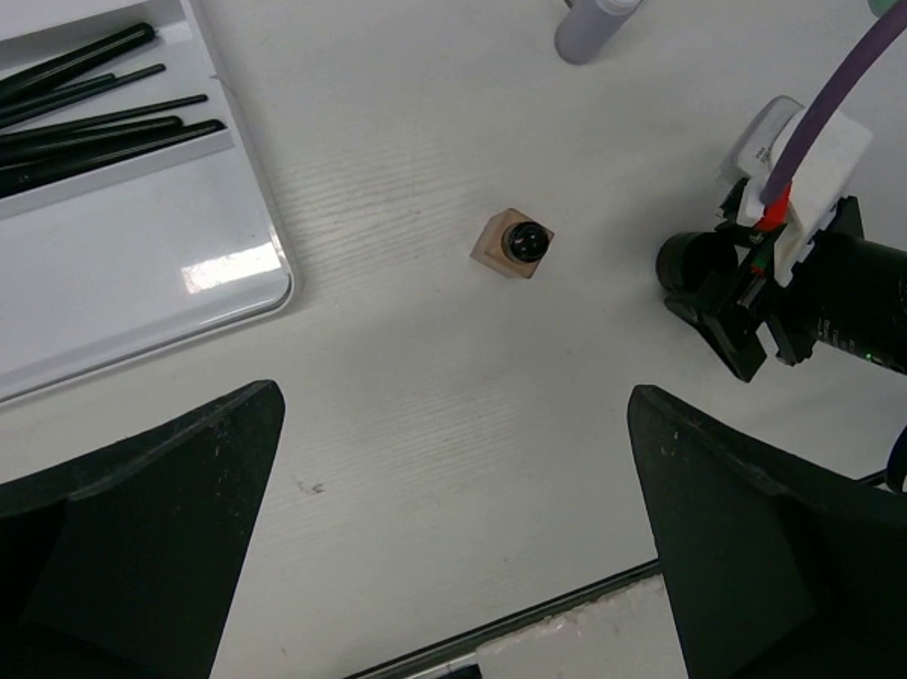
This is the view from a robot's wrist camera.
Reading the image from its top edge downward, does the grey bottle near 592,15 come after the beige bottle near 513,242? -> No.
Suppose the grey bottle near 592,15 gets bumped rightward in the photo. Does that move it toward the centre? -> No.
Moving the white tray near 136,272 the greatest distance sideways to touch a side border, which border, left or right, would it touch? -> Right.
